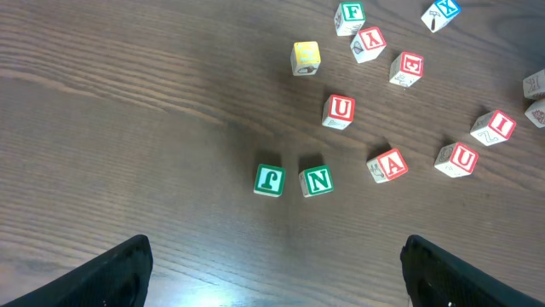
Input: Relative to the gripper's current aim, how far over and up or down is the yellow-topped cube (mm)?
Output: Right 38 millimetres, up 28 millimetres
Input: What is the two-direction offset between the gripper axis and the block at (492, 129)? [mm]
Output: Right 274 millimetres, down 51 millimetres
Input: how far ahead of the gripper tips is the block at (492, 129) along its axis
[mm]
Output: 252 millimetres
